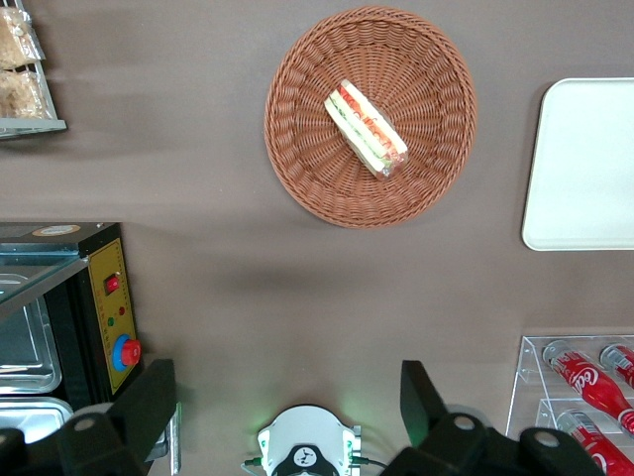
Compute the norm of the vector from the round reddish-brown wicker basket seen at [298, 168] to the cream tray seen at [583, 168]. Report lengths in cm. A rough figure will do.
roughly 45cm

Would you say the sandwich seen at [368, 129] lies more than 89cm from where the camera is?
no

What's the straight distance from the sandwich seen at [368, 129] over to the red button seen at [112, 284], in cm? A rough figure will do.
roughly 45cm

